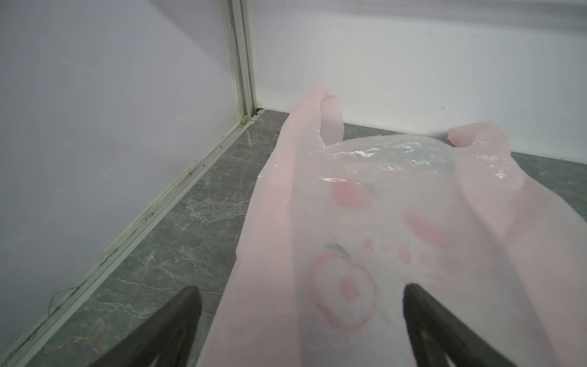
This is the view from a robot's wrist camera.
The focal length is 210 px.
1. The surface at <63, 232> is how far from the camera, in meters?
0.215 meters
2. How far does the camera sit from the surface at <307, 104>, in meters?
0.338 meters
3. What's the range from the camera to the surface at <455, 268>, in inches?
8.2 inches
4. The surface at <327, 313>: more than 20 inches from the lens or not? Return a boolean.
False
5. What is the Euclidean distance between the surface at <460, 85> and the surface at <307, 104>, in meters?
0.267 meters
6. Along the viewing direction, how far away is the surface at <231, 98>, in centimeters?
43.8 centimeters
